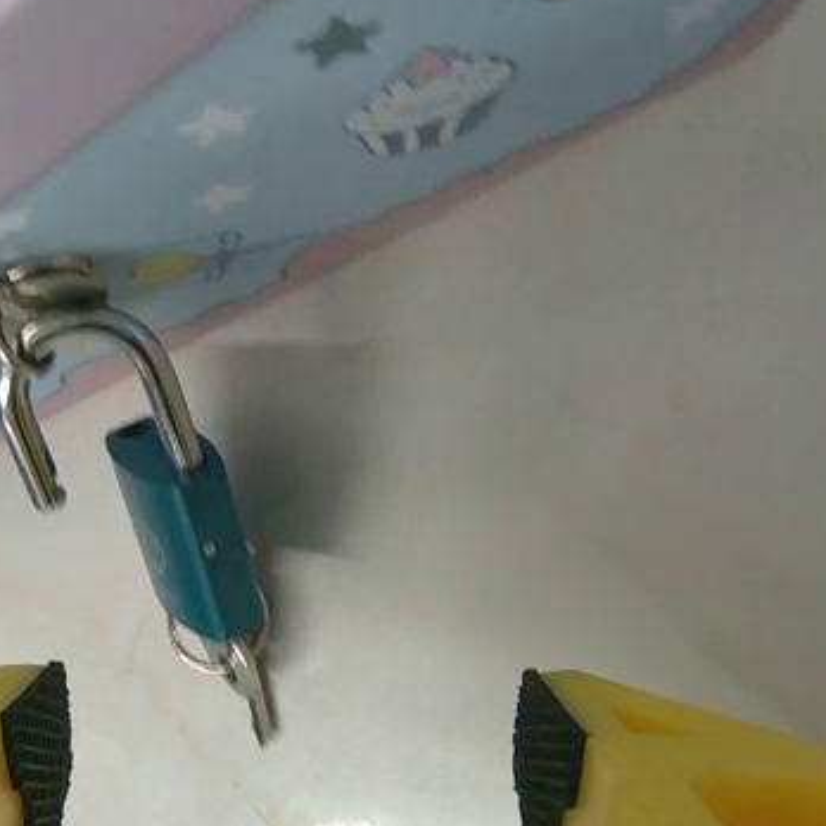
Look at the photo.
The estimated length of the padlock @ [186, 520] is 3.1 centimetres.
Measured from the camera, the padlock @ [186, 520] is 11.5 centimetres away.
